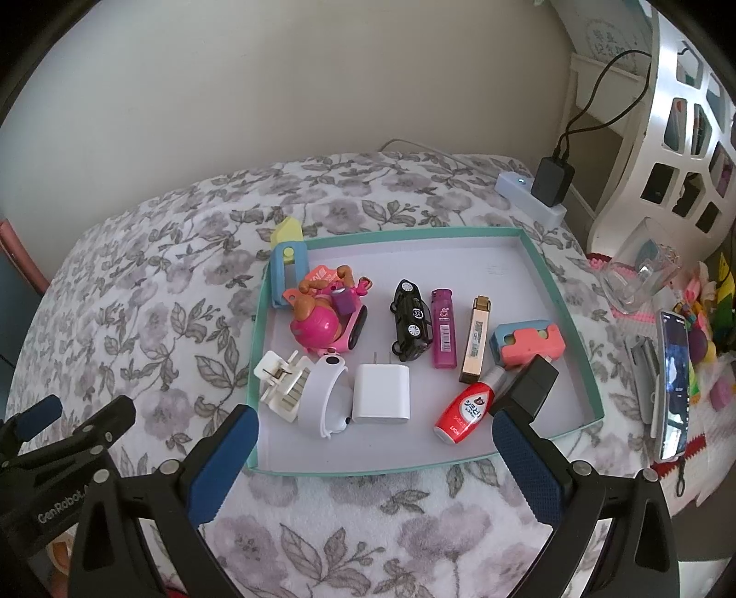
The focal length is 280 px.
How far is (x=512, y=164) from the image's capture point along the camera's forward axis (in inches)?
17.31

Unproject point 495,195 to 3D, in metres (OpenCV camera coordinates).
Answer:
(0.190, -0.200, 0.379)

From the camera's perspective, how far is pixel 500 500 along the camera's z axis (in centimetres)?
17.6

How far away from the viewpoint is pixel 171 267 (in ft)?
1.111

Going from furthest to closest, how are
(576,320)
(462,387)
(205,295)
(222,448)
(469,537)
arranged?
(205,295) → (576,320) → (462,387) → (469,537) → (222,448)

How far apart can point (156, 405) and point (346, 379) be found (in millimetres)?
217

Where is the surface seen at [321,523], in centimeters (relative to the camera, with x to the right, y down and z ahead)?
(-4.0, 15.4, 17.7)

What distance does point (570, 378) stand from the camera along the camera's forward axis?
0.221 metres

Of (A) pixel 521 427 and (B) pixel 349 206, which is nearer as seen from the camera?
(A) pixel 521 427

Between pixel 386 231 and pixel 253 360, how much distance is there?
0.617 feet

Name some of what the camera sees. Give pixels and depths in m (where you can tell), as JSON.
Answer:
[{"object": "white cut-out shelf panel", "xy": [681, 115]}, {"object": "white plug", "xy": [381, 392], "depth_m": 0.203}, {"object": "white clip", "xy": [281, 384], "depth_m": 0.195}, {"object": "phone", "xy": [674, 387]}, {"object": "black toy car", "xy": [411, 320], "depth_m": 0.229}, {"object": "teal-rimmed white tray", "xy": [513, 264], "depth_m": 0.298}]

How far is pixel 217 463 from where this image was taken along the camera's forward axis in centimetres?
7.0

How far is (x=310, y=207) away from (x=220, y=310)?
18.9cm

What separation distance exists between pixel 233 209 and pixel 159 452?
376 mm

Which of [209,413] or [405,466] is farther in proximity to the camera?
[209,413]

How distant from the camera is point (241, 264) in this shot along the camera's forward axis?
0.328 metres

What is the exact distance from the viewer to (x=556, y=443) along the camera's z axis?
193 mm

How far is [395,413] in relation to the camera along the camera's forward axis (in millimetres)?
195
